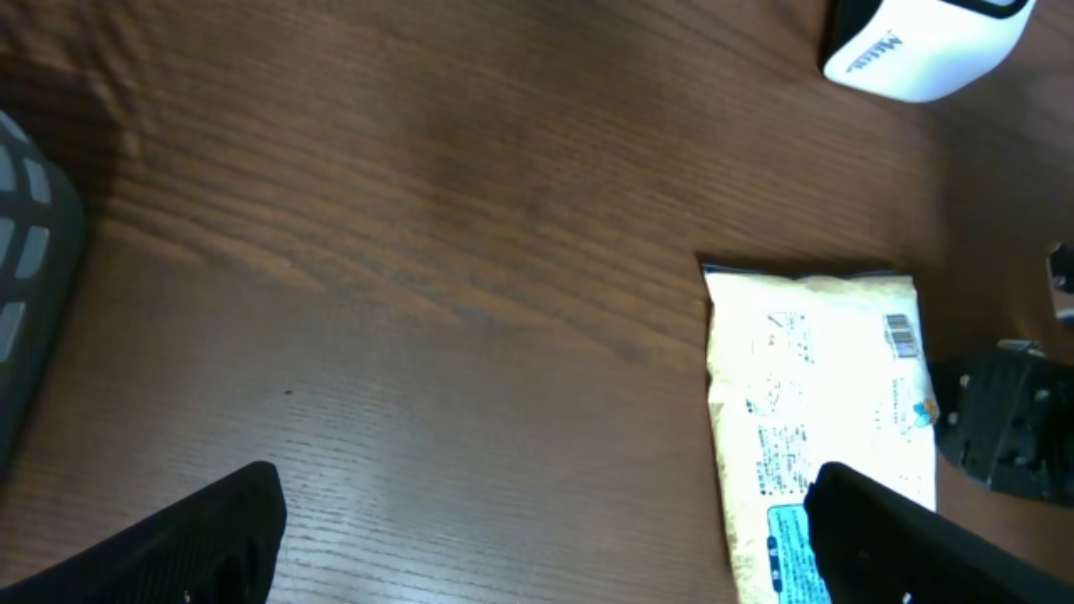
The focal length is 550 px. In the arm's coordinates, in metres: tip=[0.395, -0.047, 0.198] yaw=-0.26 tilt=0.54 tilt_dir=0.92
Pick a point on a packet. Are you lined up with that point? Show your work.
Packet: pixel (823, 400)
Going straight down, the gripper lands at: (454, 378)
Gap right in the picture ≈ 0.198 m
Gap up in the picture ≈ -0.010 m
Picture right, in the arm's axes = (cos(yaw), sin(yaw)) = (cos(-0.26), sin(-0.26)) = (0.966, -0.257)
Picture up, in the arm's axes = (-sin(yaw), cos(yaw)) = (0.257, 0.966)
Move = gap right × picture right + gap up × picture up = 0.198 × (0.966, -0.257) + (-0.010) × (0.257, 0.966) = (0.189, -0.061) m
Target = tip + move = (0.395, -0.047) + (0.189, -0.061) = (0.584, -0.108) m
Distance to move = √(0.189² + (-0.061)²) = 0.199 m
Lined up (within 0.02 m)? 0.199 ≥ 0.02, so no
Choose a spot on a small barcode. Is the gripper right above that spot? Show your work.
Small barcode: pixel (900, 329)
Going straight down, the gripper lands at: (454, 378)
Gap right in the picture ≈ 0.238 m
Gap up in the picture ≈ 0.029 m
Picture right, in the arm's axes = (cos(yaw), sin(yaw)) = (cos(-0.26), sin(-0.26)) = (0.966, -0.257)
Picture up, in the arm's axes = (-sin(yaw), cos(yaw)) = (0.257, 0.966)
Move = gap right × picture right + gap up × picture up = 0.238 × (0.966, -0.257) + 0.029 × (0.257, 0.966) = (0.237, -0.033) m
Target = tip + move = (0.395, -0.047) + (0.237, -0.033) = (0.632, -0.080) m
Distance to move = √(0.237² + (-0.033)²) = 0.239 m
Lined up (within 0.02 m)? 0.239 ≥ 0.02, so no
